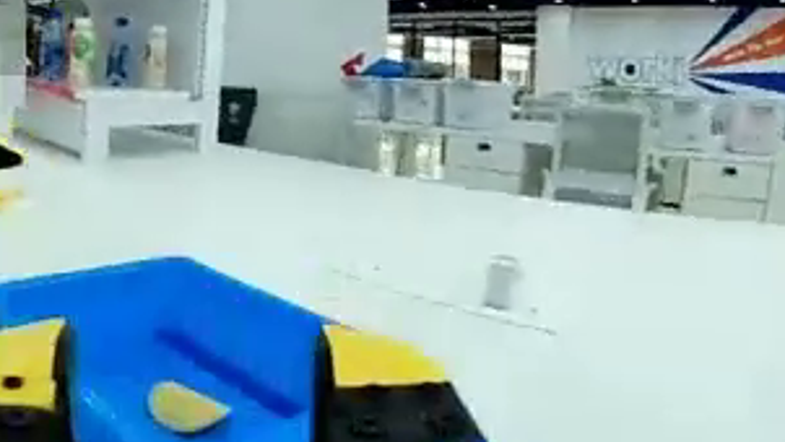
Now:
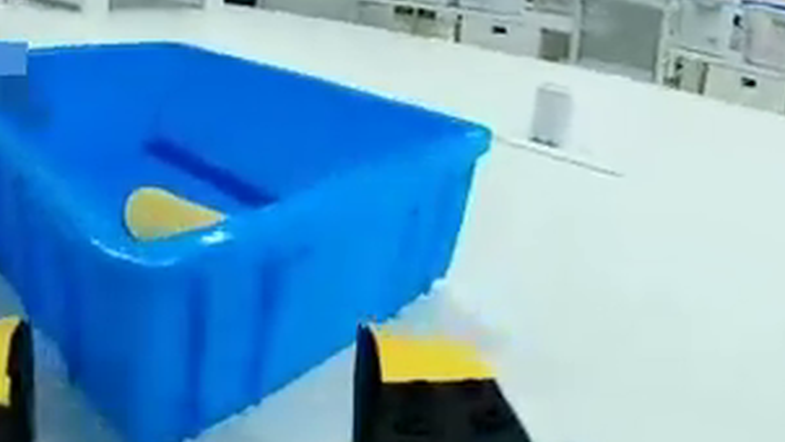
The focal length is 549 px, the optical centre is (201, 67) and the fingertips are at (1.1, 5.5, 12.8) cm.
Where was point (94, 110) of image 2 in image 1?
[117, 314]
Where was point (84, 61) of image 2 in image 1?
[106, 280]
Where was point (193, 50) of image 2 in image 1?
[197, 267]
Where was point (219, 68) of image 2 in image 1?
[219, 286]
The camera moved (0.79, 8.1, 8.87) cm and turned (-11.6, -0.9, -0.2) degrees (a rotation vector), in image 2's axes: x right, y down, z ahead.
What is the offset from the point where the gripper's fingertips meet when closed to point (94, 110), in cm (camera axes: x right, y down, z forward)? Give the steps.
Match in image 1: (117, 314)
Lens distortion: too large to triangulate
Estimated depth ≈ 33.1 cm
Right of the camera = (x - centre x) · depth / focal length = (94 - 201) · 33.1 / 549 = -6.5 cm
Down from the camera = (y - centre y) · depth / focal length = (110 - 67) · 33.1 / 549 = 2.6 cm
From the fingertips = (right, down, depth) - fingertips = (-6.5, 2.6, 33.1) - (1.1, 5.5, 12.8) = (-7.6, -2.9, 20.3) cm
Is that point where the fingertips would close? no
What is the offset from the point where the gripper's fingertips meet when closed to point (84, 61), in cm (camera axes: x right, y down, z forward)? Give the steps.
Match in image 1: (106, 280)
Lens distortion: too large to triangulate
Estimated depth ≈ 32.2 cm
Right of the camera = (x - centre x) · depth / focal length = (84 - 201) · 32.2 / 549 = -6.9 cm
Down from the camera = (y - centre y) · depth / focal length = (61 - 67) · 32.2 / 549 = -0.4 cm
From the fingertips = (right, down, depth) - fingertips = (-6.9, -0.4, 32.2) - (1.1, 5.5, 12.8) = (-8.0, -5.9, 19.4) cm
Is that point where the fingertips would close? no
